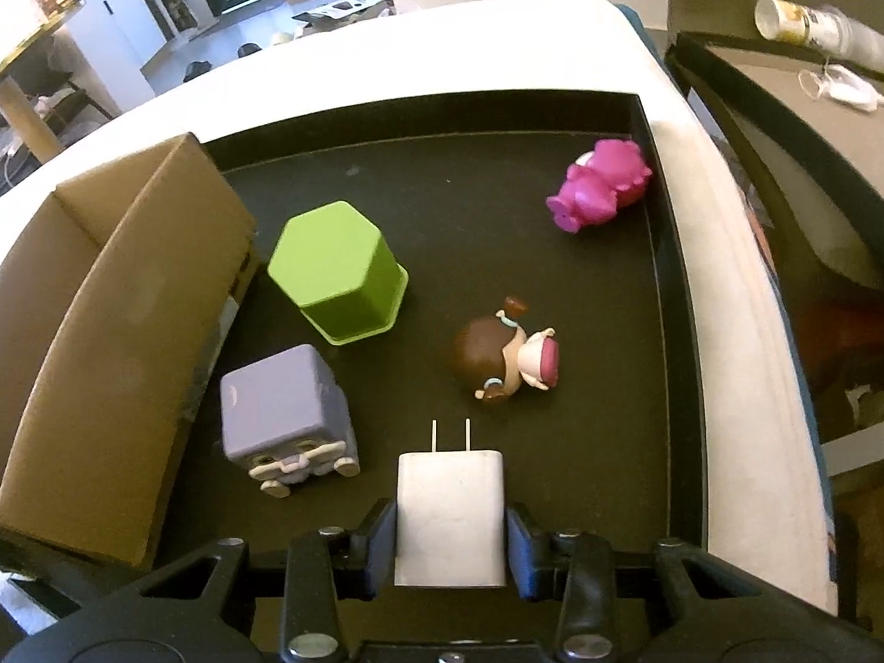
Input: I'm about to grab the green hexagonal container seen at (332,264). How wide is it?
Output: 4.6 cm
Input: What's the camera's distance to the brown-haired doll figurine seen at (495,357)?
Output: 18.5 cm
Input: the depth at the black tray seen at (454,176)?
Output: 26.8 cm
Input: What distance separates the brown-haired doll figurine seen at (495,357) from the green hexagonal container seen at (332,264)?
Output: 7.9 cm
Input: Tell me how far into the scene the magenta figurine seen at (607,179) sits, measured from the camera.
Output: 21.1 cm
